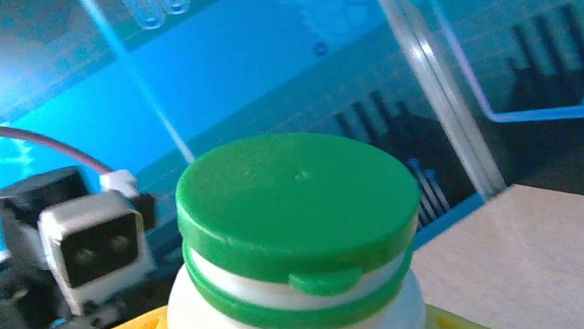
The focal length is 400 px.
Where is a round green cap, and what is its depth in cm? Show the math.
Location: (307, 212)
Endpoints: (180, 178), (412, 237)
Size in pixels = √((412 − 180)² + (237 − 178)²) = 239 px
Physical size ≈ 3.8 cm
Depth = focal length × physical size / size in pixels = 400 × 3.8 / 239 = 6.4 cm
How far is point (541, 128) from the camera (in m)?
0.64
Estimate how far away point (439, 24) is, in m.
0.73
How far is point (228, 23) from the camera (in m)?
0.74
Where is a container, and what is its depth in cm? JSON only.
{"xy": [296, 315], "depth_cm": 5.6}
